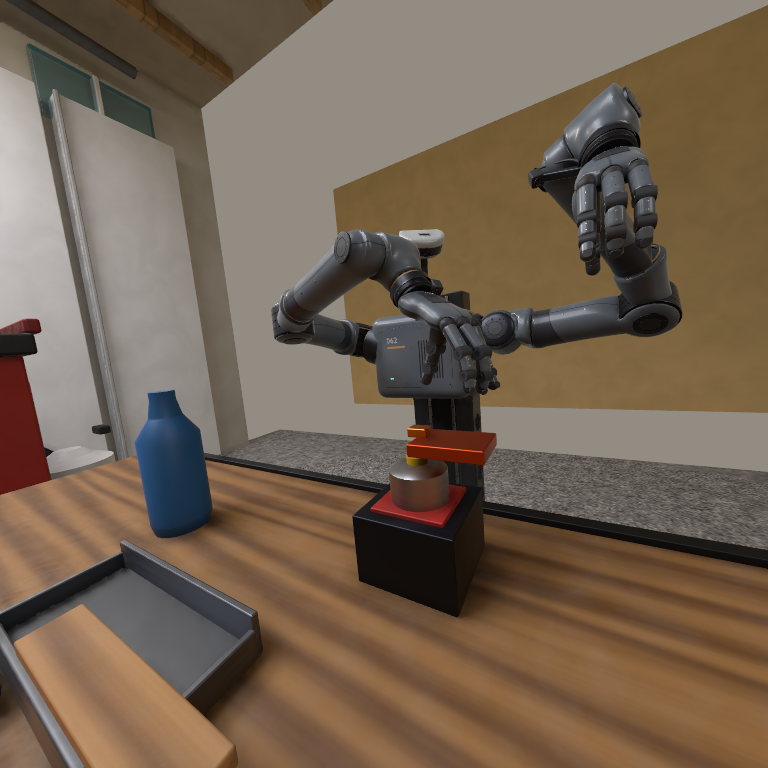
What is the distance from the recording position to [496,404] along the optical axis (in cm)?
510.3

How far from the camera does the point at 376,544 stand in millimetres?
373

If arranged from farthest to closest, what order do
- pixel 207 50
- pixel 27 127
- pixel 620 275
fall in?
pixel 207 50, pixel 27 127, pixel 620 275

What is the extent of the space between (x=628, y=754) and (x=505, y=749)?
83 mm

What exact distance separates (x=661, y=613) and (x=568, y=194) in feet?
1.83

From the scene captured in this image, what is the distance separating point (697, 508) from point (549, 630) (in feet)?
7.93

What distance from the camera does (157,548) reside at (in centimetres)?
50.7

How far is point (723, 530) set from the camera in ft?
5.51

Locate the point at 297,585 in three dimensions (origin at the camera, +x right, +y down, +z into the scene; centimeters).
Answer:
(-11.1, 25.9, 39.9)

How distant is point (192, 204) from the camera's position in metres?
3.56

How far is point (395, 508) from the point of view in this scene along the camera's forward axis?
384mm

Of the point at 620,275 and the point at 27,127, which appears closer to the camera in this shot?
the point at 620,275

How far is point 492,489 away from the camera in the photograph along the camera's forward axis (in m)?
2.35

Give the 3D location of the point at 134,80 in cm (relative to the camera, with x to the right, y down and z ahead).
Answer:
(-248.5, -302.3, 309.4)

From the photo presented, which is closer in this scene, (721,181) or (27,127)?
(27,127)

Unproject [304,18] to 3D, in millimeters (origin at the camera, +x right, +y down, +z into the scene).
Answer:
(-710, -3263, 2772)

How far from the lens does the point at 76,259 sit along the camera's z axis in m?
2.71

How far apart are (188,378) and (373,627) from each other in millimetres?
3695

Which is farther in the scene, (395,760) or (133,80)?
(133,80)

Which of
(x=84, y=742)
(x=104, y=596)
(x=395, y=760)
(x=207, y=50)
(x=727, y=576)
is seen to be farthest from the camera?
(x=207, y=50)

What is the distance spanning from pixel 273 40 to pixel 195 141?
1.39m

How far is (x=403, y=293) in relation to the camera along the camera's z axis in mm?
454

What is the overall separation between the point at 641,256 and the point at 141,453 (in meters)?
0.90
